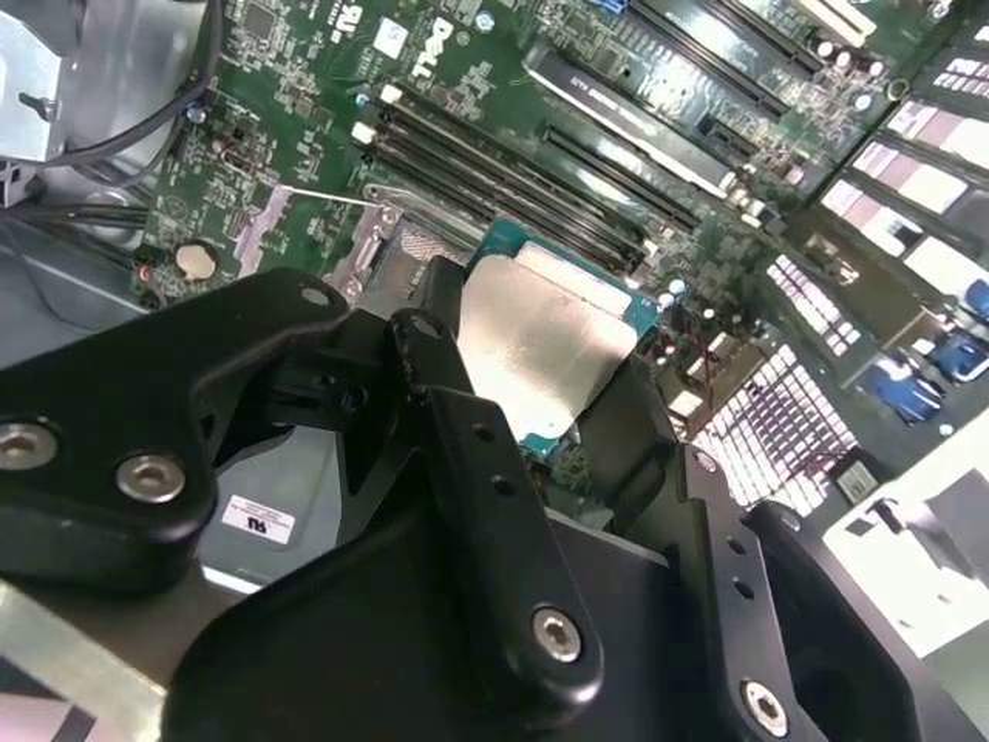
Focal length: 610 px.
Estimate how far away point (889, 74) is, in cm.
27.1
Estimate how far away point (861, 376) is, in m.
0.230
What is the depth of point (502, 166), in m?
0.296
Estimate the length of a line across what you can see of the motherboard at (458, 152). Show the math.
True size ≈ 32.7 cm
Endpoints: (173, 152), (850, 152)
Apparent size = 850 − 173 = 677 px
